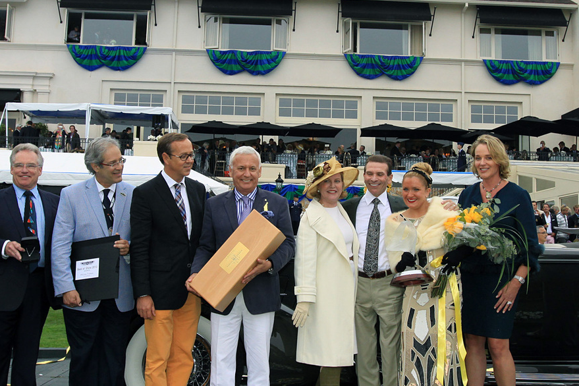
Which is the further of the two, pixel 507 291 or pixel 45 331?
pixel 45 331

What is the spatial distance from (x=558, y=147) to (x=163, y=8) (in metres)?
18.1

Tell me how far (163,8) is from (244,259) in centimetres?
2511

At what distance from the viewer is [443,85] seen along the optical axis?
2692 centimetres

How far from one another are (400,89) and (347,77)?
96.6 inches

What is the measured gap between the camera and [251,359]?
14.1 feet

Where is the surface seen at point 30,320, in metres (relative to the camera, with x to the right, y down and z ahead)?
(-1.85, 0.91, 4.46)

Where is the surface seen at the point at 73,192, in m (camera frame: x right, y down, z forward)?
(-1.57, -0.01, 4.50)

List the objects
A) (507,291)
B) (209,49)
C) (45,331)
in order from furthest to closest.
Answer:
(209,49) > (45,331) > (507,291)

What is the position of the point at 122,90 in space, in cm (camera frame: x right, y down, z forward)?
(-729, -449, 2672)

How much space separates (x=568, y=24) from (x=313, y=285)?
27.6 m

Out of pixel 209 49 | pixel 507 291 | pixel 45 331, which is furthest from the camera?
pixel 209 49

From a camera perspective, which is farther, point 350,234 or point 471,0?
point 471,0

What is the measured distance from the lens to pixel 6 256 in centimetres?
430

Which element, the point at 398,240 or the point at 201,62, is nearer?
the point at 398,240

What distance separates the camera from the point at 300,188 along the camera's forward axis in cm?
1089

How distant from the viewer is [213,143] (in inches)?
1003

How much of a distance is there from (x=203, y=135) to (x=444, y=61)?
11.3 m

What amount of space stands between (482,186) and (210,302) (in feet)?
6.92

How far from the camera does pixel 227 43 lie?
1074 inches

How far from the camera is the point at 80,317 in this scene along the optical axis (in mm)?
4357

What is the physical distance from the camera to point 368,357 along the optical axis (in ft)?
14.1

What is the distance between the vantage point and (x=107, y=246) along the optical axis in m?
4.30
